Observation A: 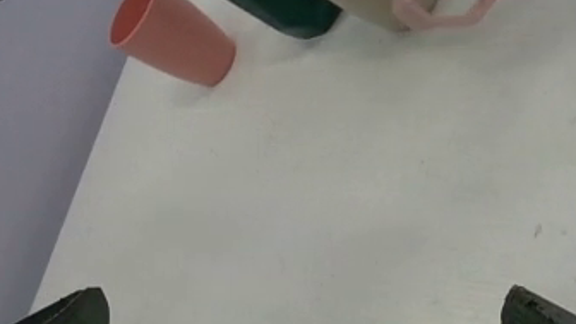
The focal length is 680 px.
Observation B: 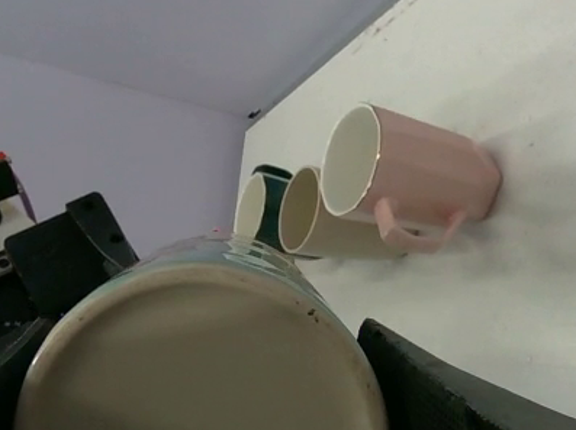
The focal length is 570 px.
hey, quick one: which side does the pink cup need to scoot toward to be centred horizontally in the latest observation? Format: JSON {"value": "left"}
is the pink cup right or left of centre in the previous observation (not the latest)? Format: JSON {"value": "left"}
